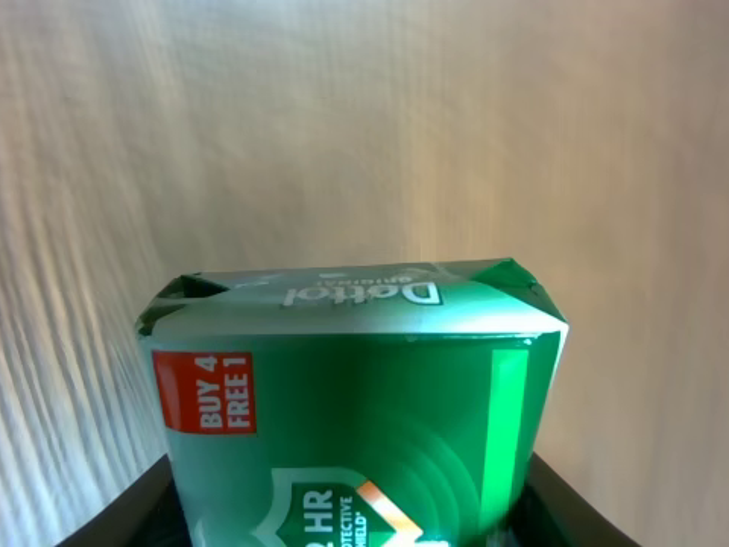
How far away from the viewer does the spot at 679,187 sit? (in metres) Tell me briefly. From where the picture was taken, the spot at 679,187 is about 0.226 m away.
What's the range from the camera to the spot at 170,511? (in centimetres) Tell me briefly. From where the picture was taken, the spot at 170,511 is about 6.2 cm away.
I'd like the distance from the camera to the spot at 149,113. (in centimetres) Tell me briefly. Relative to the camera, the spot at 149,113 sits at a depth of 16.2 cm.
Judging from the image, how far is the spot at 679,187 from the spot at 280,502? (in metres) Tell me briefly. The distance from the spot at 679,187 to the spot at 280,502 is 0.235 m.
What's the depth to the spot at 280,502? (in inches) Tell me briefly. Looking through the camera, the spot at 280,502 is about 2.4 in away.
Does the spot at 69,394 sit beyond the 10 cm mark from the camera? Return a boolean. true
